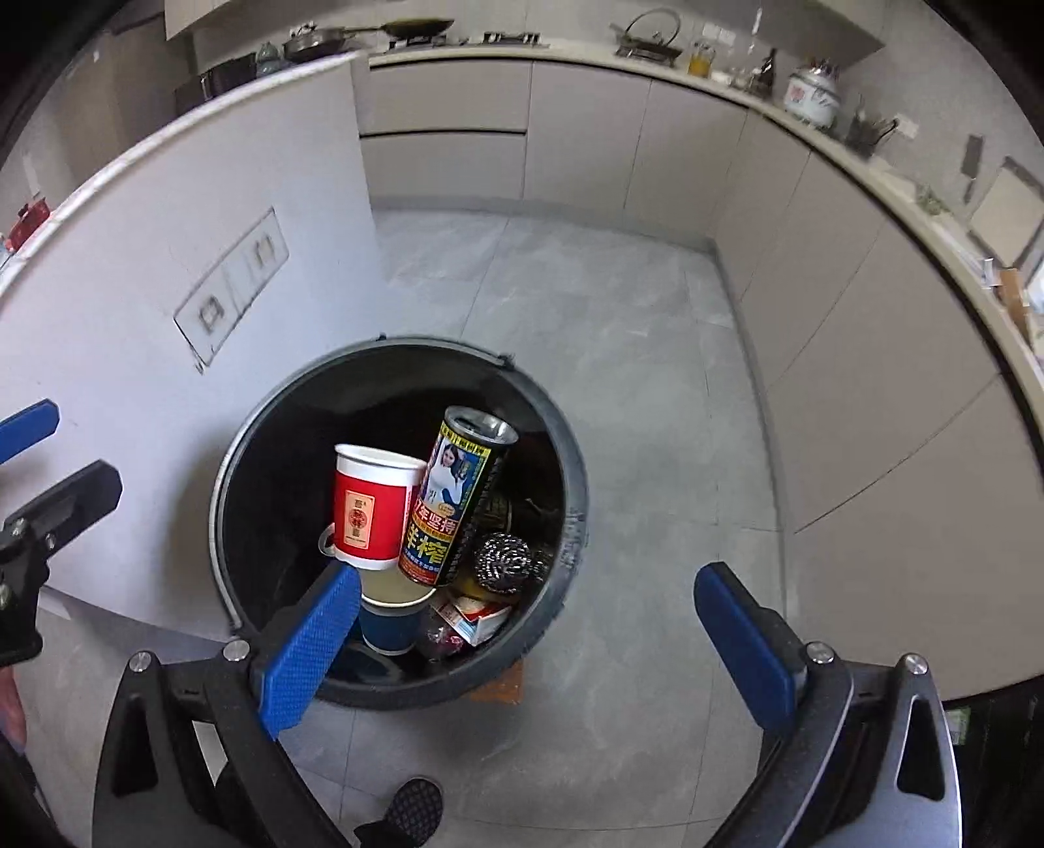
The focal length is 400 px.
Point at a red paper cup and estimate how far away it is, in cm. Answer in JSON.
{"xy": [375, 484], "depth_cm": 25.5}
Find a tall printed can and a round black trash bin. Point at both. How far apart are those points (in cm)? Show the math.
Tall printed can: pixel (465, 463), depth ≈ 25.4 cm
Round black trash bin: pixel (385, 393), depth ≈ 29.5 cm
Gap across the image ≈ 8.7 cm
Depth gap = 29.5 - 25.4 = 4.1 cm
Distance = sqrt(gap across the image^2 + depth gap^2) = sqrt(8.7^2 + 4.1^2) = 9.6 cm
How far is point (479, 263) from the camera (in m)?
1.364
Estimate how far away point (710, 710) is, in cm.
69.4
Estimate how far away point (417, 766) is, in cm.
61.7
